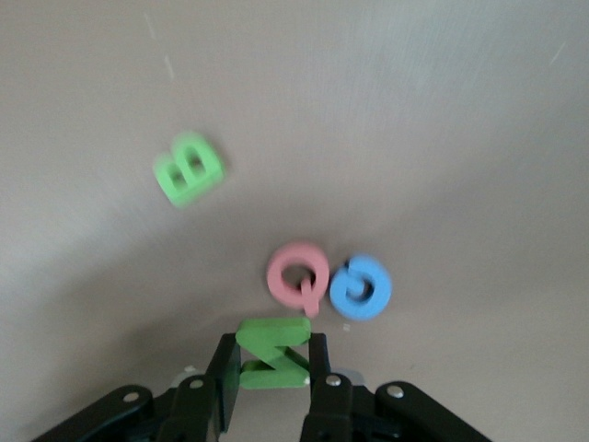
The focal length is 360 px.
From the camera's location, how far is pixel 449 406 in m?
0.203

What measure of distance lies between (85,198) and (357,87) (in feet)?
0.491

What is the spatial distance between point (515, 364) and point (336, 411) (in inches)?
5.98

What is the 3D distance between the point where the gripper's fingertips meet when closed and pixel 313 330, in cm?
3.8

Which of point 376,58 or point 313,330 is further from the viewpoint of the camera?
point 313,330

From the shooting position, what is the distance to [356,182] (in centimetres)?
18.0

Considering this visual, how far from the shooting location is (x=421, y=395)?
0.348ft

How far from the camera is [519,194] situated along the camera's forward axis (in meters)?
0.179

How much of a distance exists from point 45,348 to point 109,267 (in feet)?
0.212

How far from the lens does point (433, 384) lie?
0.200 metres

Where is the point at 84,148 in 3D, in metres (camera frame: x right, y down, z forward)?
(-0.108, -0.037, 0.179)

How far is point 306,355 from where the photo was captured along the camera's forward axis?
17.5 centimetres

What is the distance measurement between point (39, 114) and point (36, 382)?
15.2 cm

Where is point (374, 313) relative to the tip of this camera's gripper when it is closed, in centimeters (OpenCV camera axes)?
(5.1, -1.2, 2.1)

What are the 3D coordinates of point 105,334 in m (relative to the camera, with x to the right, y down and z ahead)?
(-0.108, 0.063, 0.199)

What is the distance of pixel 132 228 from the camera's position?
0.187 meters

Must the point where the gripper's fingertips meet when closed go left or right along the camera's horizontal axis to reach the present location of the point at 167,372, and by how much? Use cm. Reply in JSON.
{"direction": "left", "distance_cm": 6.3}

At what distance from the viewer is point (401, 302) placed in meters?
0.192

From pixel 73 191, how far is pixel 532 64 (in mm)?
236

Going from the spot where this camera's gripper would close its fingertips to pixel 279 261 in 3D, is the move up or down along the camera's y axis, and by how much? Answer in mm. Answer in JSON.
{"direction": "up", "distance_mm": 40}

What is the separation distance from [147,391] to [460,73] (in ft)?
0.609

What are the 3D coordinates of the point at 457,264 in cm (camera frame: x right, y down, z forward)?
(8.5, 2.2, 18.7)

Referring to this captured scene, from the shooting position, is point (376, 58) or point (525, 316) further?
point (525, 316)

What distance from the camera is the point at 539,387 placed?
19.9cm
